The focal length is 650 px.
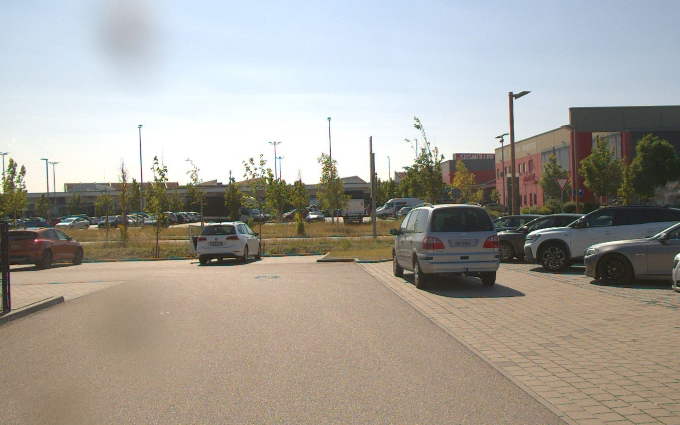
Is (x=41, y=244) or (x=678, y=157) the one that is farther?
(x=678, y=157)

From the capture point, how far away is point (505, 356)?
7099 millimetres

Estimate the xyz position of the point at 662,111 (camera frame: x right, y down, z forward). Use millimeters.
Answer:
(36138, -10738, 71691)

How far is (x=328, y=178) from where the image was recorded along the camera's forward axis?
6135 centimetres

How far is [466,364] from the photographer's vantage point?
6790 mm

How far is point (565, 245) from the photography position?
56.4 feet

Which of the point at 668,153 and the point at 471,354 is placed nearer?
the point at 471,354

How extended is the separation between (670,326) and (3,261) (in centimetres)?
943

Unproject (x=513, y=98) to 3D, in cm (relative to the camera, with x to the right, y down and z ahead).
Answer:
(698, -438, 2595)

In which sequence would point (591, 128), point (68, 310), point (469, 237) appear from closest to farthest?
point (68, 310) → point (469, 237) → point (591, 128)

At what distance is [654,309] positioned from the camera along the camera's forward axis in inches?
396

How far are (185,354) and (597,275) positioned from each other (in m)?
9.88

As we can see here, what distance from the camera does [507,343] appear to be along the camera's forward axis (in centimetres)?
781

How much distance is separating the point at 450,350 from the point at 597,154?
61447 millimetres

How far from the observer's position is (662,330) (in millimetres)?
8403

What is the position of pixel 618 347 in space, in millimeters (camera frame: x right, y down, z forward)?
(3186, 1477, 7348)

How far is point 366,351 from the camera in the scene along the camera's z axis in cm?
741

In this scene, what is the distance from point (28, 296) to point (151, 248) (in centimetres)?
2427

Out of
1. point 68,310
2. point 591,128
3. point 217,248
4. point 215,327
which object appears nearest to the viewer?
point 215,327

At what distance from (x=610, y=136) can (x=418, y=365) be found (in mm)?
75228

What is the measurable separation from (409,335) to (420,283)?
5.59m

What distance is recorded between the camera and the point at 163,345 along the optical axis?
771 centimetres

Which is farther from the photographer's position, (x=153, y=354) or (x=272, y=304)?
(x=272, y=304)
